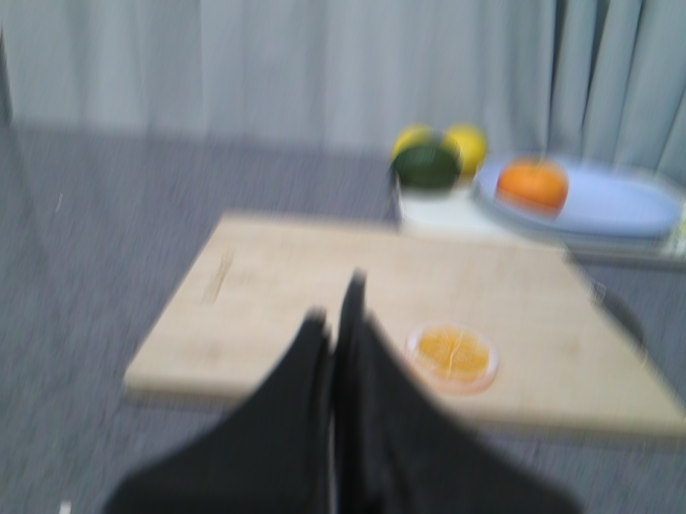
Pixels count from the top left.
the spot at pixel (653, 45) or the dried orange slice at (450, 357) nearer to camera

dried orange slice at (450, 357)

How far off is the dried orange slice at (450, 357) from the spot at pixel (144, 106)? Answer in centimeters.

65.2

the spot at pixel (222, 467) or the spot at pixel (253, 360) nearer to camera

spot at pixel (222, 467)

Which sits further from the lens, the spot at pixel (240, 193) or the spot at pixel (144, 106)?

spot at pixel (144, 106)

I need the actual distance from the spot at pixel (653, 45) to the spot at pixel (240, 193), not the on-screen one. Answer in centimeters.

60.7

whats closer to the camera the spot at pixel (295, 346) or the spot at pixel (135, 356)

spot at pixel (295, 346)

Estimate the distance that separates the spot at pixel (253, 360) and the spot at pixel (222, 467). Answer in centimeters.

27.0

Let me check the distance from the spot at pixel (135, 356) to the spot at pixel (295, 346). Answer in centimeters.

24.9

